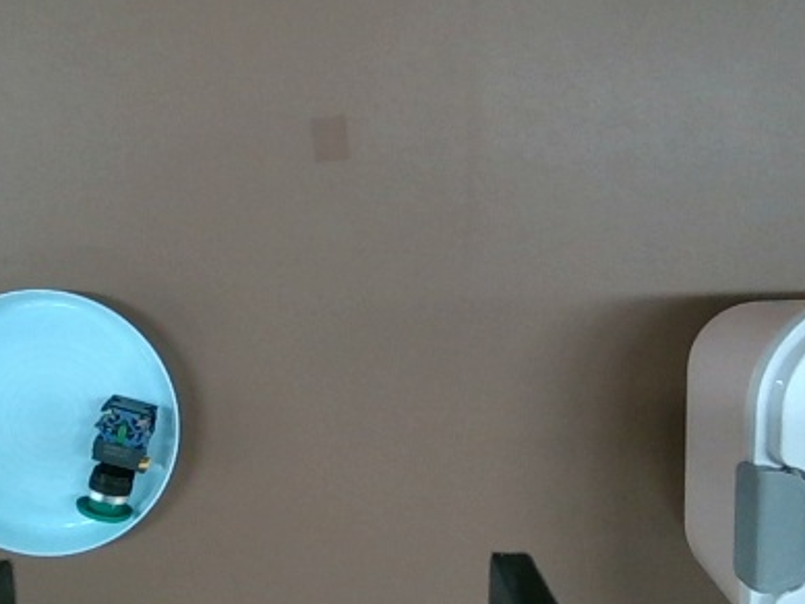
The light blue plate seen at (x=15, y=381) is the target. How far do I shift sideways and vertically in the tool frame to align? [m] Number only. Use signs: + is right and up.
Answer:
-0.193, -0.050
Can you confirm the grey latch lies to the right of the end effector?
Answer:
Yes.
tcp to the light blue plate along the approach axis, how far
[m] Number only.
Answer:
0.385
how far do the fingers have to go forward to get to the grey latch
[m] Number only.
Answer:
0.228
